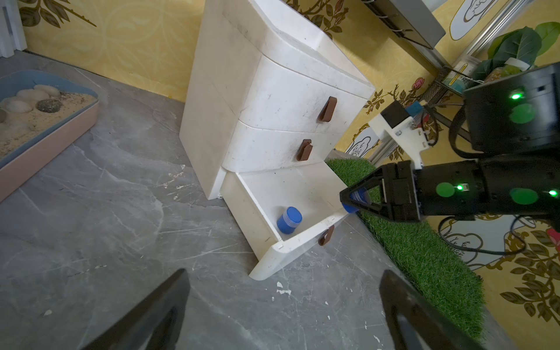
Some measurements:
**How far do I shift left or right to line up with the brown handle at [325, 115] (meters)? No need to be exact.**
right by 0.07 m

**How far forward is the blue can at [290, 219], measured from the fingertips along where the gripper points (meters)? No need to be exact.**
0.20 m

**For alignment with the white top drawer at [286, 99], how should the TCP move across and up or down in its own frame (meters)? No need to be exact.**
right by 0.01 m, up by 0.05 m

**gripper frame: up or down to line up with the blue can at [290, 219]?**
down

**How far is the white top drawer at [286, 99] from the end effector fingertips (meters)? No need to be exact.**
0.20 m

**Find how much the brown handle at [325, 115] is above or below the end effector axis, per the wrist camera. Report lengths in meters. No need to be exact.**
up by 0.02 m

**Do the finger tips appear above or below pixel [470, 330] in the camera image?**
above

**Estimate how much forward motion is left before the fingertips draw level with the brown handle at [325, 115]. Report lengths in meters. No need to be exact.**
0.25 m

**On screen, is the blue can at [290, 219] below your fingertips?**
no

